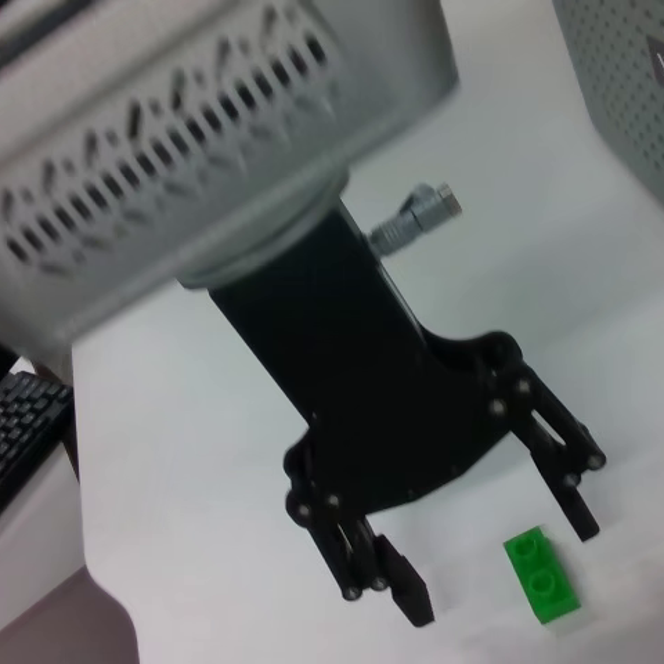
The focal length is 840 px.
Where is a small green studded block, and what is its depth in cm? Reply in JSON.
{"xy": [542, 576], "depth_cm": 30.5}
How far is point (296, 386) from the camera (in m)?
0.218
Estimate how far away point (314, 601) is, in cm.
34.8
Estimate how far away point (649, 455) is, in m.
0.324
